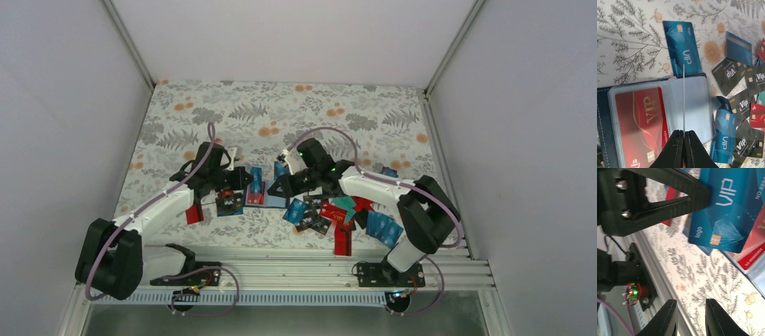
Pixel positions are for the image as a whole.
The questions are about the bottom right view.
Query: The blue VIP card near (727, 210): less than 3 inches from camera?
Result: no
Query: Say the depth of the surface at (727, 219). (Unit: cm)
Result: 12.2 centimetres
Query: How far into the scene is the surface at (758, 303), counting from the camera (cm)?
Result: 17.2 centimetres
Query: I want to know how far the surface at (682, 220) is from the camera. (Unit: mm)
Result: 297 millimetres
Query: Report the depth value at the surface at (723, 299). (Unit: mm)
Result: 209 millimetres
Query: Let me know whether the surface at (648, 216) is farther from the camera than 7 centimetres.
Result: yes
